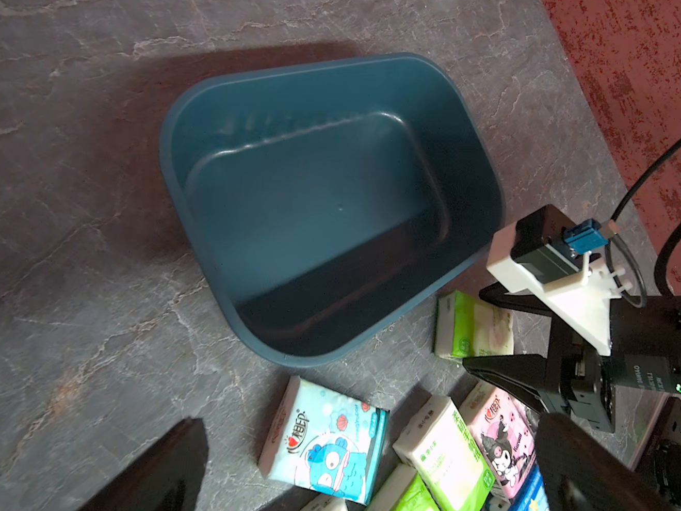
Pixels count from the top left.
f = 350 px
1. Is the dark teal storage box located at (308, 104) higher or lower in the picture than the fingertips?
Higher
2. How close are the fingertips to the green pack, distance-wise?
22.0 centimetres
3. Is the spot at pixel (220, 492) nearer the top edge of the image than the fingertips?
No
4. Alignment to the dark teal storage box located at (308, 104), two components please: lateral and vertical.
Left by 4.8 centimetres, up by 5.1 centimetres
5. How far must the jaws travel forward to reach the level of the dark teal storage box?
21.9 centimetres
